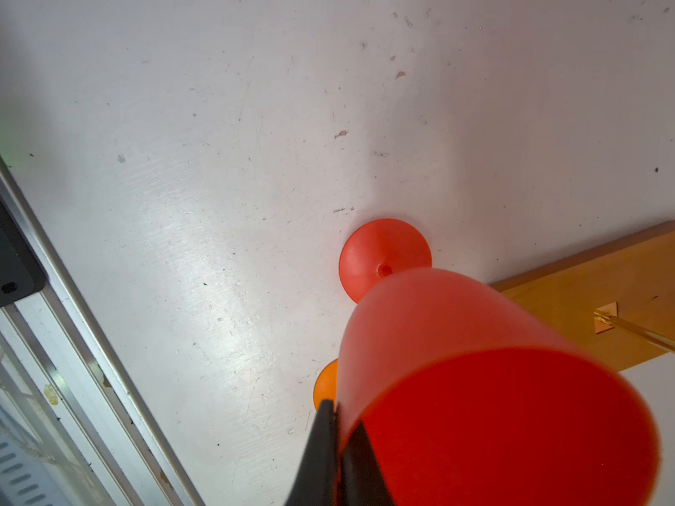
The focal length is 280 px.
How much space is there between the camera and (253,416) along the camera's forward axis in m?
0.260

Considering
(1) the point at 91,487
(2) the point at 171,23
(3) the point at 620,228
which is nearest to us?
(2) the point at 171,23

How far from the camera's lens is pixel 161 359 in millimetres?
237

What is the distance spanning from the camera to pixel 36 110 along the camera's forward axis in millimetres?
193

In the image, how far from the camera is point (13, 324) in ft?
0.706

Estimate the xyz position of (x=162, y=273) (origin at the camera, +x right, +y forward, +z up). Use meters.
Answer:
(-0.141, 0.225, -0.016)

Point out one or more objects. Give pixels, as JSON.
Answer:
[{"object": "wine glass rack", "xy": [628, 285]}, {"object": "red wine glass", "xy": [449, 350]}]

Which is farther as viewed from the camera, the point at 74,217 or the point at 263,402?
the point at 263,402

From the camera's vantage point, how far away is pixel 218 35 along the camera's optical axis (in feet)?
0.660

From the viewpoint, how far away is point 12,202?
20.0 cm

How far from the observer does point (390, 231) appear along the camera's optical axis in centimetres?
23.9

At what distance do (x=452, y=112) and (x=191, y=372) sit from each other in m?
0.304

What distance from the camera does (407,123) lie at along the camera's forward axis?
233 mm

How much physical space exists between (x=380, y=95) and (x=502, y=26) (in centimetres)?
11.3

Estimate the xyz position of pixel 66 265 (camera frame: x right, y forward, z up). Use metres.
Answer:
(-0.208, 0.214, -0.009)

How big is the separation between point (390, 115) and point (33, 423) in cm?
37.7

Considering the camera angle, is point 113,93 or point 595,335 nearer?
point 113,93

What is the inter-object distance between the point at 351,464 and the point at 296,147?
0.204 metres
